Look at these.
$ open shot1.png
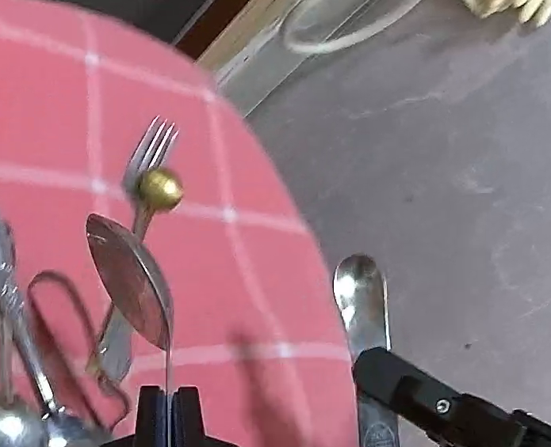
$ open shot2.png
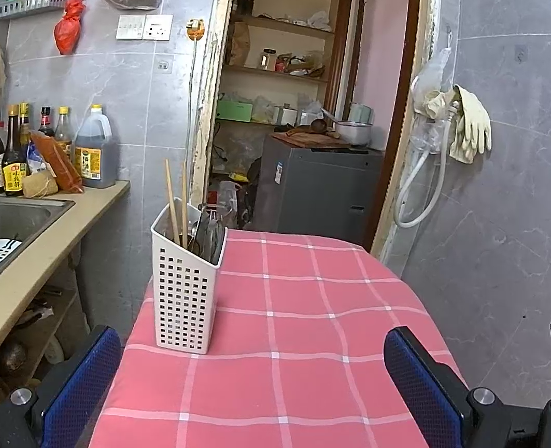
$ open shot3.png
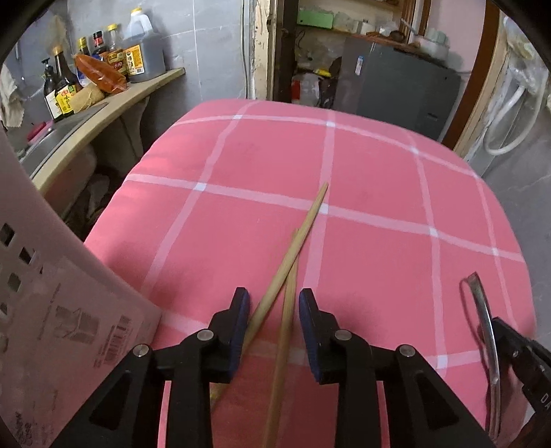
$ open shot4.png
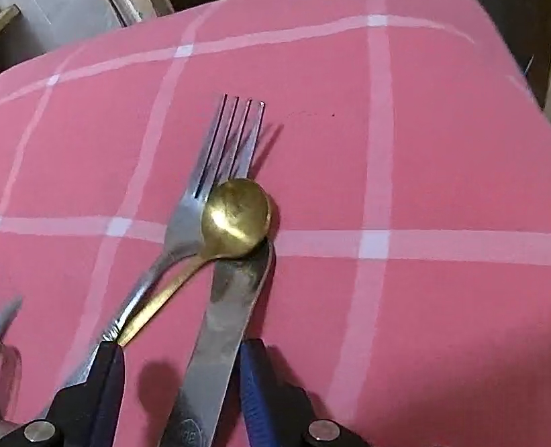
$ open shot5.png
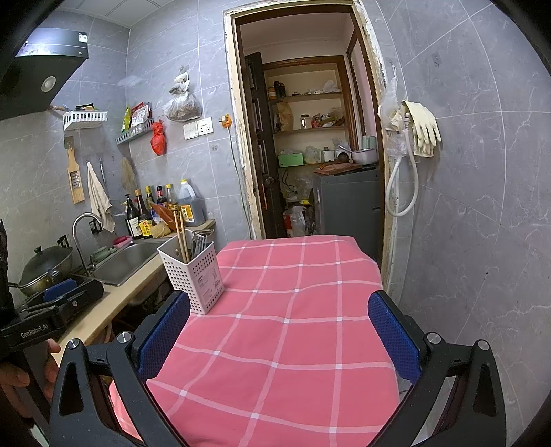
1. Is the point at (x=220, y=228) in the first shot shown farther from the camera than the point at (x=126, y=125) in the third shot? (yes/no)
No
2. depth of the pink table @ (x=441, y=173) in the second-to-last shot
12.9 cm
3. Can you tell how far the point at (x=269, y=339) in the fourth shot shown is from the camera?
11.7 cm
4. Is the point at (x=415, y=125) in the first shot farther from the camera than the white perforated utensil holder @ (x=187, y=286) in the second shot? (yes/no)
Yes
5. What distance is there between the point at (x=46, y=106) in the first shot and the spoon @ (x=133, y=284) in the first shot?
17.7 cm
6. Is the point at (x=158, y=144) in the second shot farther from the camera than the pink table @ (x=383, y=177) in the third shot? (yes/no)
Yes
